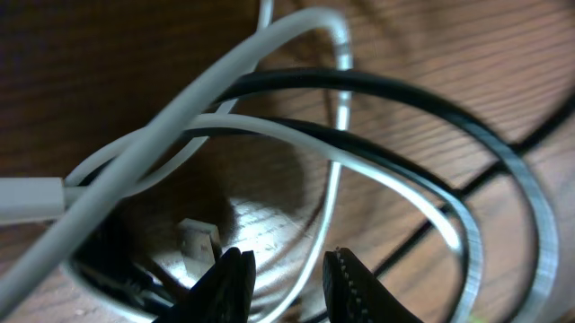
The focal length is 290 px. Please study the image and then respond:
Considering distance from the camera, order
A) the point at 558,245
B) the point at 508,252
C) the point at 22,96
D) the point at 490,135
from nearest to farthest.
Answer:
the point at 22,96 → the point at 490,135 → the point at 508,252 → the point at 558,245

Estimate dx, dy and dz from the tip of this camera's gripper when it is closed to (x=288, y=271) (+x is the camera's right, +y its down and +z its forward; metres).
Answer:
(0.001, 0.011, 0.024)

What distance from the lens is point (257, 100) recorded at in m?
0.091

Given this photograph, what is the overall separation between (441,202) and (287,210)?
3.21 inches

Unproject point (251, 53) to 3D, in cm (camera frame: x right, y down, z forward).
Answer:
(-1.1, -3.0, 8.1)

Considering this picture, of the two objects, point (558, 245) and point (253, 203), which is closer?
point (253, 203)

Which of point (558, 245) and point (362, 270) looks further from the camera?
point (558, 245)

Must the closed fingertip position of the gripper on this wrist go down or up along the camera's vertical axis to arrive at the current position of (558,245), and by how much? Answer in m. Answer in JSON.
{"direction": "down", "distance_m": 0.028}

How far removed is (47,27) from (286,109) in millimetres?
64

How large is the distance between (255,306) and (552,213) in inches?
8.10

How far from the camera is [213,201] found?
9.6cm

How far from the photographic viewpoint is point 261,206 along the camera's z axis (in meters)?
0.104

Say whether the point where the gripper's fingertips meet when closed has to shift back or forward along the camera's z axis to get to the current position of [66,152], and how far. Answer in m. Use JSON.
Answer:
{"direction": "back", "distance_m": 0.020}

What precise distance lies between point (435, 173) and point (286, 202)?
0.245 feet

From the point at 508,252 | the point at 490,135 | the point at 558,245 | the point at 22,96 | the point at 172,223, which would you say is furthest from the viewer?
the point at 558,245

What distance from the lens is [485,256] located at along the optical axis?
0.177m

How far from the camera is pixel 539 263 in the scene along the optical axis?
0.689 feet

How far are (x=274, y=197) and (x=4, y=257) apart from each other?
0.077 meters

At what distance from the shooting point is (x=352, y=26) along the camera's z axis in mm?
96

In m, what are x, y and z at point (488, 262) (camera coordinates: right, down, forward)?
(0.124, 0.063, 0.181)

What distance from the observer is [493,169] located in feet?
0.497

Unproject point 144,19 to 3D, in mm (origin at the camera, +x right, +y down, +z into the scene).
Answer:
(-37, -36, 73)

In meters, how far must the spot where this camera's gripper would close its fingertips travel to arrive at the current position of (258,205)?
0.023

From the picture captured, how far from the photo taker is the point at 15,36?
0.065m

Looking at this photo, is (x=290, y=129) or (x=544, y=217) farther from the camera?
(x=544, y=217)

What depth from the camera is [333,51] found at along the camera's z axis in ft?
0.314

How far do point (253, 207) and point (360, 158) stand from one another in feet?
0.136
